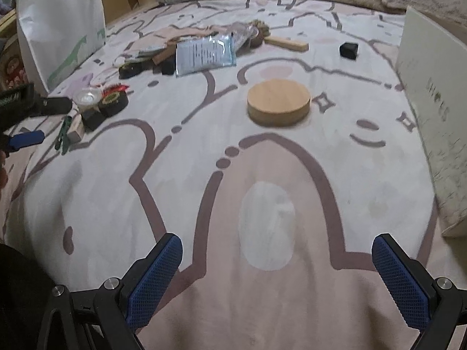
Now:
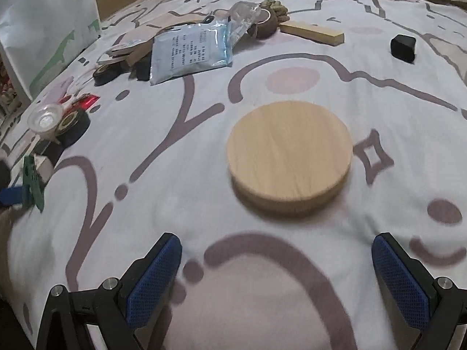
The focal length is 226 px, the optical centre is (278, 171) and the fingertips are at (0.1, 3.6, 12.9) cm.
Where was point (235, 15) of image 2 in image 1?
[234, 32]
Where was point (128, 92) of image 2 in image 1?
[157, 82]
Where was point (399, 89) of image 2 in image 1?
[342, 74]
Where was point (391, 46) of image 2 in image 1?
[340, 50]
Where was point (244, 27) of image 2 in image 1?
[242, 40]
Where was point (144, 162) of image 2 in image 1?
[190, 115]
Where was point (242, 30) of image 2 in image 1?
[241, 42]
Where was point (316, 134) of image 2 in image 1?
[291, 91]
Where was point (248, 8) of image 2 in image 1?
[244, 28]
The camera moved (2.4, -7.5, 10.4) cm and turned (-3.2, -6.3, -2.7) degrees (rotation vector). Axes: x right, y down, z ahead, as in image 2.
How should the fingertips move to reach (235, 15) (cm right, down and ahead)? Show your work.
Same point in image 1: (234, 32)
Lens distortion: noticeable, but triangulation still works here
Corrected for the turn = (234, 32) rotated by (3.2, 6.3, 2.7) degrees = (265, 15)
Shift in x = 265 − 235 = 30 px
Pixels from centre = 265 − 278 = -13 px
Depth = (focal length × move right − pixels from centre × move ahead) / shift = (226 × 2.4 − (-13) × 10.4) / 30 = (542.4 − (-135.2)) / 30 = 677.6 / 30 = 22.6 cm
Right of the camera ≈ -5.3 cm
Down from the camera ≈ -19.1 cm
From the fingertips = (right, down, depth) − fingertips = (-5.3, -19.1, 22.6) − (0.1, 3.6, 12.9) = (-5.4, -22.7, 9.7) cm
Would the fingertips close on that exact spot? no
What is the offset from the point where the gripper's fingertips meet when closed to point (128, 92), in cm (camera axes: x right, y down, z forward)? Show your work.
Same point in image 1: (157, 82)
Lens distortion: too large to triangulate
Depth ≈ 20.8 cm
Right of the camera ≈ -17.4 cm
Down from the camera ≈ -9.2 cm
From the fingertips = (right, down, depth) − fingertips = (-17.4, -9.2, 20.8) − (0.1, 3.6, 12.9) = (-17.5, -12.8, 7.9) cm
Would the fingertips close on that exact spot? no
